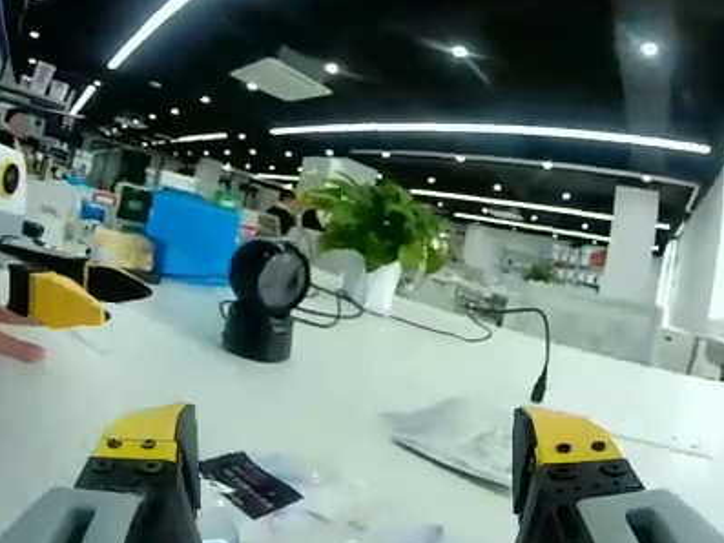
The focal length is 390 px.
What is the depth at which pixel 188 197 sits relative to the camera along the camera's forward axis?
621 millimetres

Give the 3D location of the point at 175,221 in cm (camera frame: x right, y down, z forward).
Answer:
(-32.3, -8.0, 61.2)

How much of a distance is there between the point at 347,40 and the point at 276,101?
187.2 cm

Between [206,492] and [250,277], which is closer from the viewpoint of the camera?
[206,492]

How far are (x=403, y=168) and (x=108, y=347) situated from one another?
211.19 inches

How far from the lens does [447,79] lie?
3.499 meters

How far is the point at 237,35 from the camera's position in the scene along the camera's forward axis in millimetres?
3417

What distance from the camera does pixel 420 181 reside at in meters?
5.367

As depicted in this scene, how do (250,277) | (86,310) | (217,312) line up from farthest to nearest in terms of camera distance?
(217,312) → (250,277) → (86,310)

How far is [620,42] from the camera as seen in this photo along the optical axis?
6.907 feet

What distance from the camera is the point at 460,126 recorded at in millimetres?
4122

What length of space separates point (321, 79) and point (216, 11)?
1.422 metres

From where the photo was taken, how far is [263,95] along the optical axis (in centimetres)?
469.7

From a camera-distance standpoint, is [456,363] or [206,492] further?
[456,363]

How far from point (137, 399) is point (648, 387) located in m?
0.791

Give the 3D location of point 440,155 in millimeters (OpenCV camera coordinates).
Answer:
(1075, -1570, 5043)

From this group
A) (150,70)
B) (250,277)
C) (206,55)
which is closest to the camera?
(250,277)

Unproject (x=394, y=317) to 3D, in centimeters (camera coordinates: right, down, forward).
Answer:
(7.3, 10.5, 86.5)

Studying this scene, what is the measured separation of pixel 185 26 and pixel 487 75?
330.4 cm

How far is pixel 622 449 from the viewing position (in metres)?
0.309

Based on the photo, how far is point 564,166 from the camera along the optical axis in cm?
444.1

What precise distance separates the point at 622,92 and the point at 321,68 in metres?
3.152

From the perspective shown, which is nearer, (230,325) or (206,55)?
(230,325)
